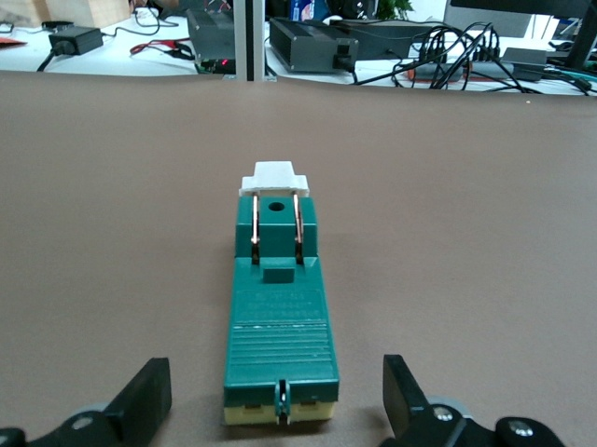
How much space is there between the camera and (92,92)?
0.456m

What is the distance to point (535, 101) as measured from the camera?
556 mm

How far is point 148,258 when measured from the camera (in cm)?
21.7

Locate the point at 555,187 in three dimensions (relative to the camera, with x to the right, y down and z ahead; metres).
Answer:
(0.232, -0.036, 0.327)

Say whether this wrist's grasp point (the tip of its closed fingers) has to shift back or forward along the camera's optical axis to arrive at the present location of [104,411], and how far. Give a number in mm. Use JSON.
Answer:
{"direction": "back", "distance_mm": 52}

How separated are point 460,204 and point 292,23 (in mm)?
571

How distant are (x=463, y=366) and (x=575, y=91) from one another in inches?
28.02

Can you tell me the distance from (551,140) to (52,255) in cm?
50.7

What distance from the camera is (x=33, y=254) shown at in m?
0.213

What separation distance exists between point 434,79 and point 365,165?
1.240 ft

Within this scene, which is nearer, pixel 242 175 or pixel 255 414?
pixel 255 414

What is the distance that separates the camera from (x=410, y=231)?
0.843 feet

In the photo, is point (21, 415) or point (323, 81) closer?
point (21, 415)

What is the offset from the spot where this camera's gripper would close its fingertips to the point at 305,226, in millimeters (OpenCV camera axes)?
(12, -63, 13)

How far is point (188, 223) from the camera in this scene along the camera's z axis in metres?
0.247

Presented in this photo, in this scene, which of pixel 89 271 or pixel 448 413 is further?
pixel 89 271

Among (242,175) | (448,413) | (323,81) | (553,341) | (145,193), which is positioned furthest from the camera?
(323,81)

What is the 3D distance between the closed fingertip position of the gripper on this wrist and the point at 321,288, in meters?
0.040

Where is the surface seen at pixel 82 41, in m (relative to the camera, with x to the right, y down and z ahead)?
(-0.386, -0.328, 0.631)

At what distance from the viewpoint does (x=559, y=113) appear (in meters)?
0.514

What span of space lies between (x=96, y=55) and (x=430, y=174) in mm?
621

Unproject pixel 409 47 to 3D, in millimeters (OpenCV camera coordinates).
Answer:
(232, -390, 774)

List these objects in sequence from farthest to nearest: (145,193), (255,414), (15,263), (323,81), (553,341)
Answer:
1. (323,81)
2. (145,193)
3. (15,263)
4. (553,341)
5. (255,414)

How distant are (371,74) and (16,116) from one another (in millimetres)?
527

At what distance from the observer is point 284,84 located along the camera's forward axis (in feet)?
1.709

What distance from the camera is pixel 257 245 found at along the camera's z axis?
0.177 m

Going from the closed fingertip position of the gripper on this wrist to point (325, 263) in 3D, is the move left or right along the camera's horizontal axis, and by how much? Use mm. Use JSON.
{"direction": "right", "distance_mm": 25}
